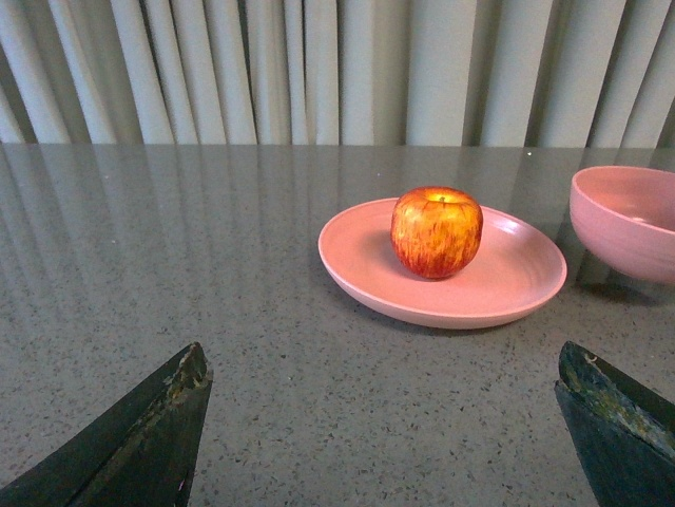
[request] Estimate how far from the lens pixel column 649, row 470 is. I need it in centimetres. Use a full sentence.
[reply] Looking through the camera, pixel column 649, row 470 is about 7.3 centimeters away.
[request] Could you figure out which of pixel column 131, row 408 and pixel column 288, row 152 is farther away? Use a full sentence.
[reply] Ranking pixel column 131, row 408 and pixel column 288, row 152 by depth, the farther comes out as pixel column 288, row 152.
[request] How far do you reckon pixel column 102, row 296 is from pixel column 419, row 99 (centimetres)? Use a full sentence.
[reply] A string stretched from pixel column 102, row 296 to pixel column 419, row 99 would measure 56.1 centimeters.
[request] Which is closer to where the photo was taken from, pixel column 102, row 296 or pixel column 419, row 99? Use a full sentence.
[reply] When pixel column 102, row 296 and pixel column 419, row 99 are compared by distance to the camera, the closer is pixel column 102, row 296.
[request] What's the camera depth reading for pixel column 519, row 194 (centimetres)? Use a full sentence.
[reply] Measured from the camera, pixel column 519, row 194 is 53.3 centimeters away.
